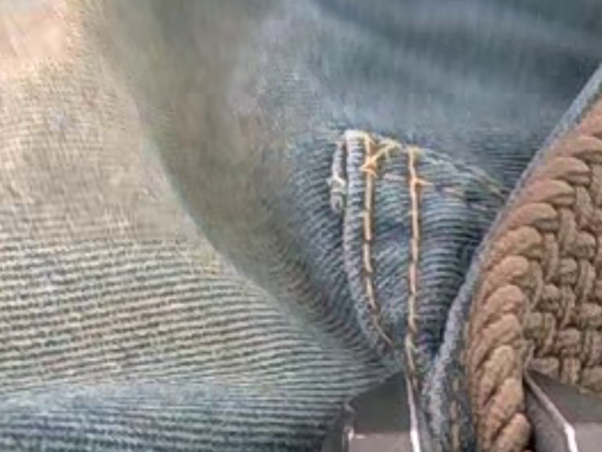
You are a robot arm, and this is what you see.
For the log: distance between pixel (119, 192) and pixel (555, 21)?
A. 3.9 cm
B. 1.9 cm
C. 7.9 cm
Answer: C
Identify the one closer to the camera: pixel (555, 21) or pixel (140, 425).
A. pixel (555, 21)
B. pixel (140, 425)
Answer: B
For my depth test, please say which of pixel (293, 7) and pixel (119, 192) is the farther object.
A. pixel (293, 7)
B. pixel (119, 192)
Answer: A
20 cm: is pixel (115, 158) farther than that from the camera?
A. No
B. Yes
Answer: A
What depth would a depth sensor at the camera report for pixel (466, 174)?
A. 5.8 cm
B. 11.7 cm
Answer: B
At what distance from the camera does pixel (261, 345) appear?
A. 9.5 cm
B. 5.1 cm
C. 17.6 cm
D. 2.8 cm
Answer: A
